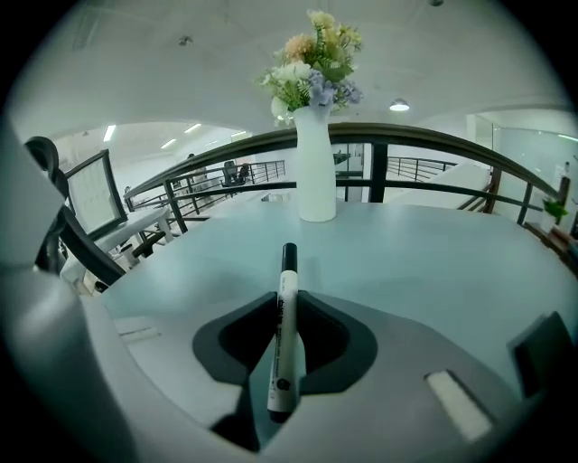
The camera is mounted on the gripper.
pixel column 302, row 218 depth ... 33.0 cm.
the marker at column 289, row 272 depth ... 12.0 cm.
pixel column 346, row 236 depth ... 24.6 cm.
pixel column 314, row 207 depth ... 30.2 cm.
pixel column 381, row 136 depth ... 41.2 cm.
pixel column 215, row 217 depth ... 42.5 cm.
